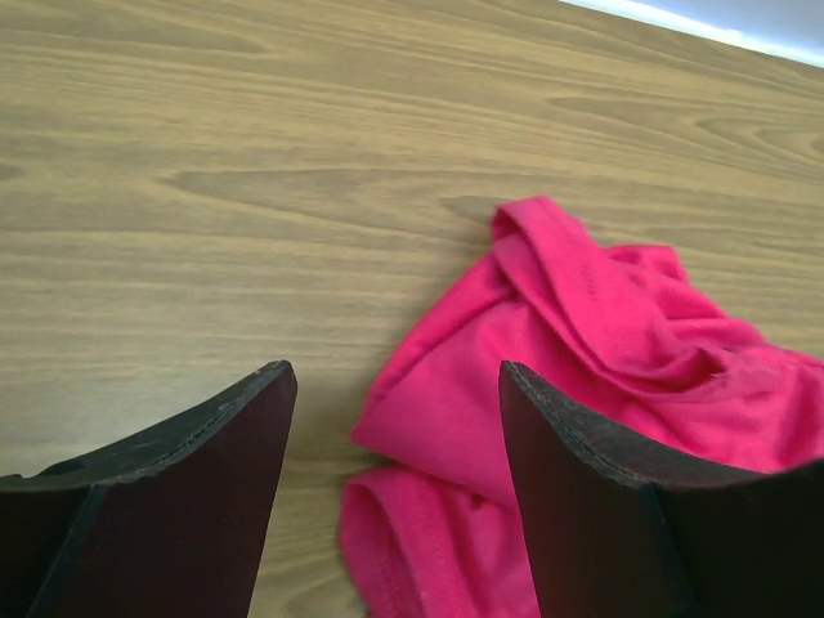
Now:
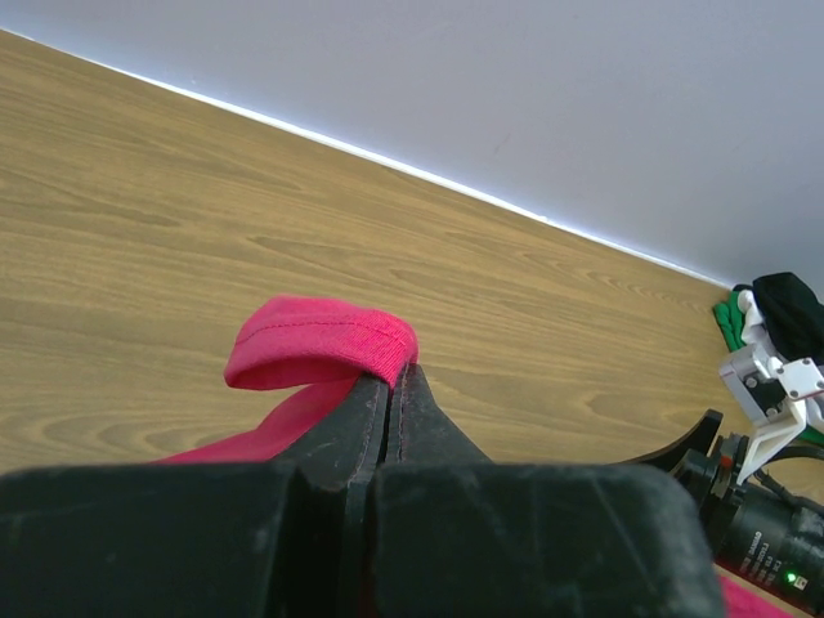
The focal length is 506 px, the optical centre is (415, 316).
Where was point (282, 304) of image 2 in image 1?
moved
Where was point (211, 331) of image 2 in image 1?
[90, 398]
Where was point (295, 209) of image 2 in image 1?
[251, 97]
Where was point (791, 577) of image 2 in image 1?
out of view
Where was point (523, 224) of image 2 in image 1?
[696, 56]
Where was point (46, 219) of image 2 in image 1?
out of view
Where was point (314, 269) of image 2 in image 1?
[290, 225]
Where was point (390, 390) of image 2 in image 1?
on the gripper
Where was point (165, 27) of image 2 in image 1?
out of view
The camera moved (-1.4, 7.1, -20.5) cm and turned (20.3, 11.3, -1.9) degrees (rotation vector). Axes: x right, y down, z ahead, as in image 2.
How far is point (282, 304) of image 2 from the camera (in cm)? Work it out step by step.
In image 1: it moved, so can't triangulate
Depth ≈ 15.4 cm
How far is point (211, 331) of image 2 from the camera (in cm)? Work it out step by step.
In image 1: (90, 398)
Lens distortion: small
With the camera's turn undone = (90, 398) rotated by (-20.3, -11.3, 1.9) degrees = (-148, 623)
Disparity in x = -148 − 211 = -359 px
Pixels from centre = -148 − 415 = -563 px
Depth = (focal length × move right − pixels from centre × move ahead) / disparity = (506 × (-1.4) − (-563) × (-20.5)) / (-359) = (-708.4 − 11541.5) / (-359) = -12249.9 / (-359) = 34.1 cm
